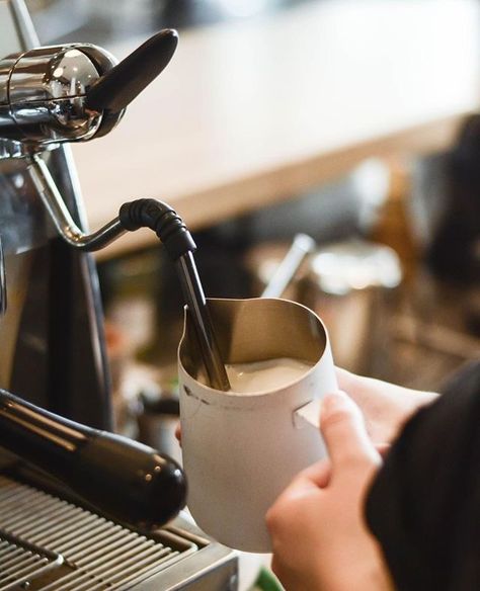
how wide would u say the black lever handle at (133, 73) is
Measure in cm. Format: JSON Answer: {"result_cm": 1.9}
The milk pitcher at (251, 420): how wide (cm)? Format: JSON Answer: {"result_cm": 7.4}
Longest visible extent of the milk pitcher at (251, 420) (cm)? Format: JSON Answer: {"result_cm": 13.1}
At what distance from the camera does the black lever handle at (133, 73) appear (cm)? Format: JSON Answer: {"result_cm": 77.1}
